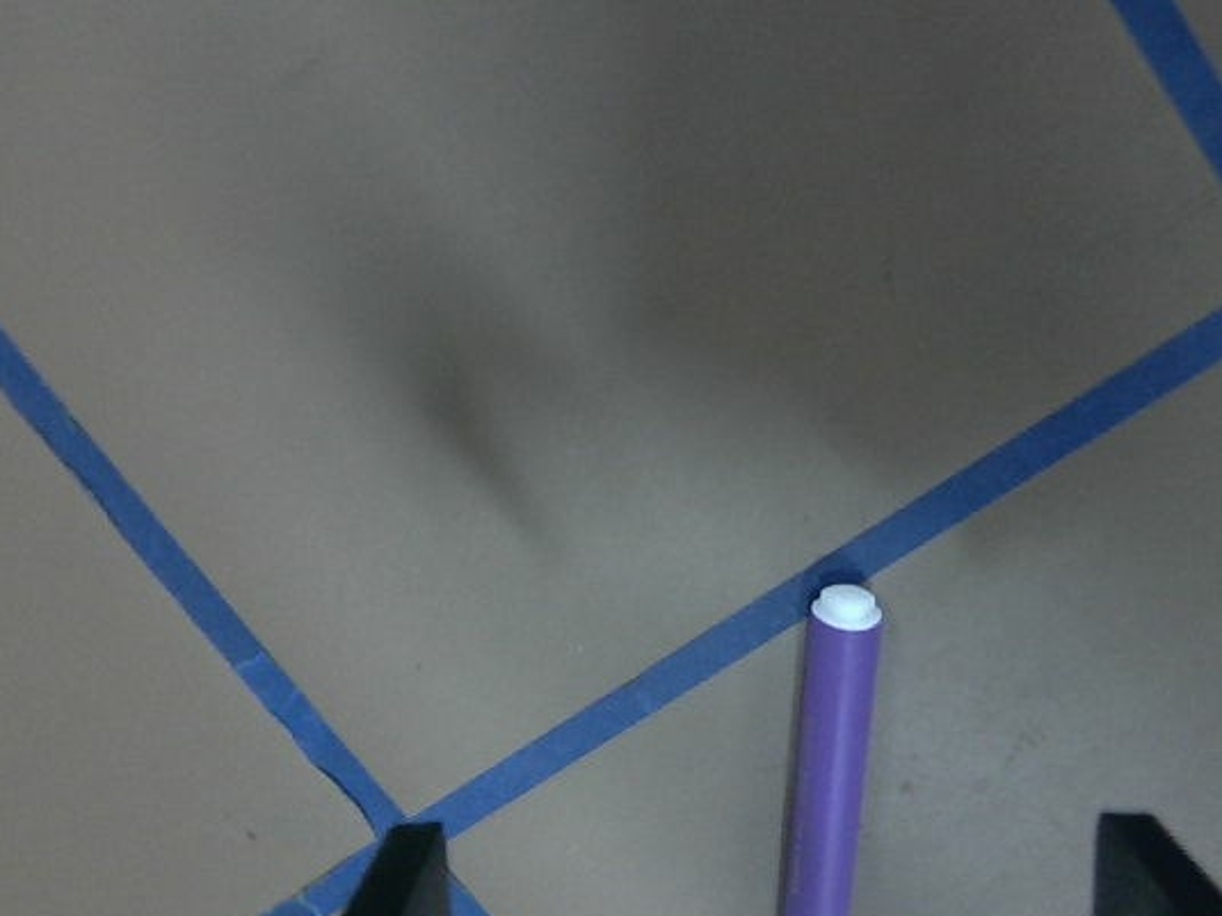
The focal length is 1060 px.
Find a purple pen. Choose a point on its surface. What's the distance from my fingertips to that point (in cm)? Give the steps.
Where the fingertips would meet: at (764, 840), depth ≈ 16.0 cm
Purple pen: at (846, 622), depth ≈ 22.7 cm
Ahead = object depth − fingertip depth = 22.7 − 16.0 = 6.7 cm
Right of the fingertips ≈ 2.3 cm
Down from the fingertips ≈ -2.3 cm
Distance = √(ahead² + right² + down²) = √(6.7² + 2.3² + (-2.3)²) = 7.4 cm
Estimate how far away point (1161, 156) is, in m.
0.21
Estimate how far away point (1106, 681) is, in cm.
24.0
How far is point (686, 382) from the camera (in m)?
0.23
